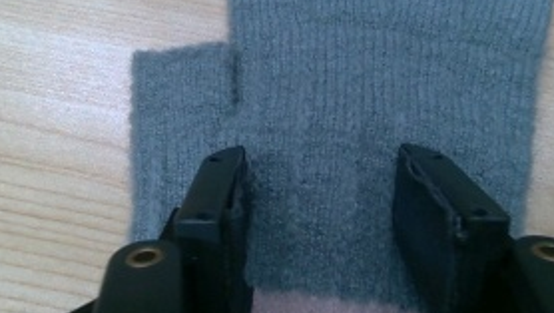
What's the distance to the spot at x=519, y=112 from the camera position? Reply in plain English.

The depth is 11.9 cm.

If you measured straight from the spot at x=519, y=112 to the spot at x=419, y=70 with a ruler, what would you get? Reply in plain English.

3.3 cm or so.

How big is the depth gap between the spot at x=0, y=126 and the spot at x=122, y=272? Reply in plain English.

Close to 6.3 cm.

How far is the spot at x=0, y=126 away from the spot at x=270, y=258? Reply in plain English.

Approximately 9.0 cm.

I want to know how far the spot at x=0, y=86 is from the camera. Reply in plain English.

13.1 cm or so.

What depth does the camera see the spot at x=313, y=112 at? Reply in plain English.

Its depth is about 10.6 cm.

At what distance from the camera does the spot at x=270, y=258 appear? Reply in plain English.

Roughly 9.6 cm.

